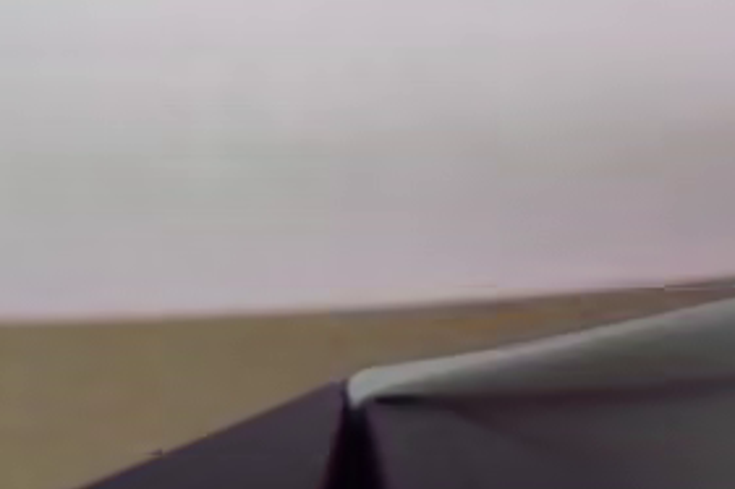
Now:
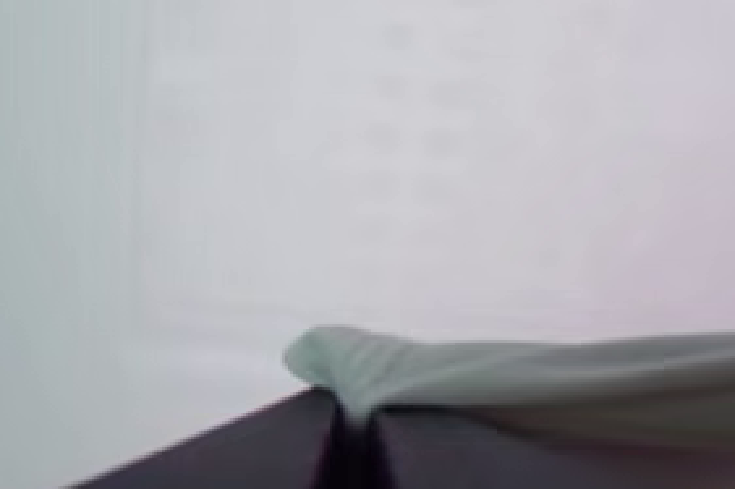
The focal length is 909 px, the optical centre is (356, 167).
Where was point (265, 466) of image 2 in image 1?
on the gripper
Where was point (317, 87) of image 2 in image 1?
out of view
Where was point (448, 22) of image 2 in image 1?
out of view
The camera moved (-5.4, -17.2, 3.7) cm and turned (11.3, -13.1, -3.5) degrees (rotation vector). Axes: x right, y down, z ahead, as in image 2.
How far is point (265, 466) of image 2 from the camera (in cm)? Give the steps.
In image 1: it moves with the camera, so can't triangulate
Depth ≈ 7.2 cm
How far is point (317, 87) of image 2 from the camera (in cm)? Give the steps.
In image 1: out of view, so can't triangulate
Depth ≈ 39.7 cm
